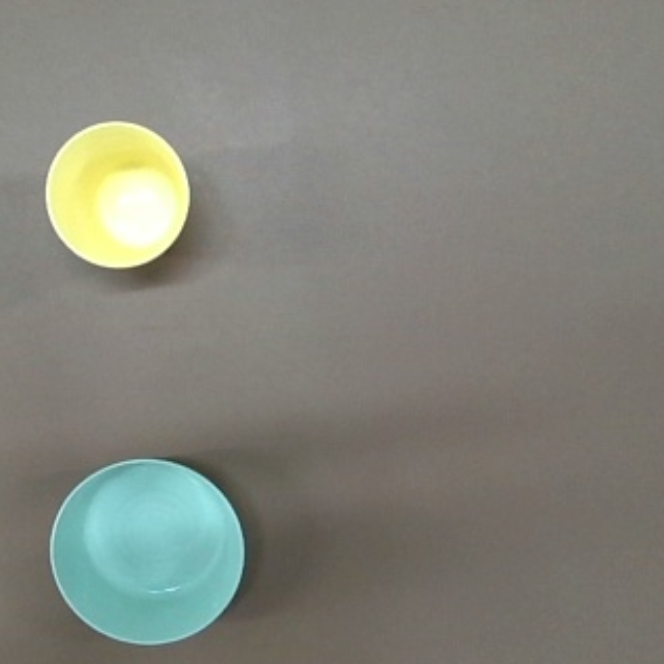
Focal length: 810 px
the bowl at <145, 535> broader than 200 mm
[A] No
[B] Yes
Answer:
A
